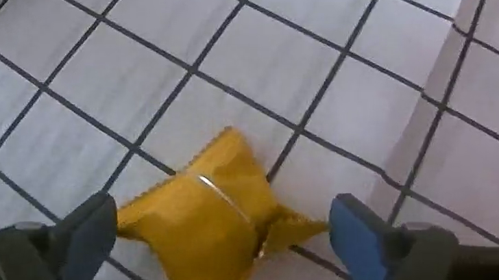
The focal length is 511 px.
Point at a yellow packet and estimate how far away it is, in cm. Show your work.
Location: (216, 225)
Edge pixels: (161, 267), (268, 182)
Size in pixels = sqrt((268 - 161)^2 + (267 - 182)^2) = 137 px
True size ≈ 4.3 cm
Distance from the camera = focal length * true size / size in pixels = 511 * 4.3 / 137 = 16.0 cm
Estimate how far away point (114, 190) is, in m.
0.177
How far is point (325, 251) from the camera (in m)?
0.163
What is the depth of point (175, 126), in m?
0.187
